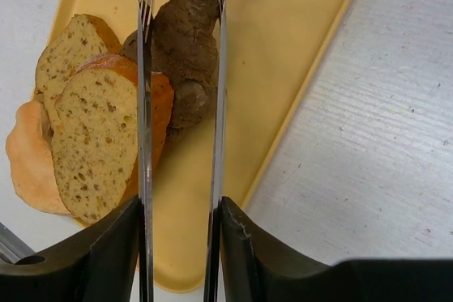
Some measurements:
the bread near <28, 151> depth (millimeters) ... 255
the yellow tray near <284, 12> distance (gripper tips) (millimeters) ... 145
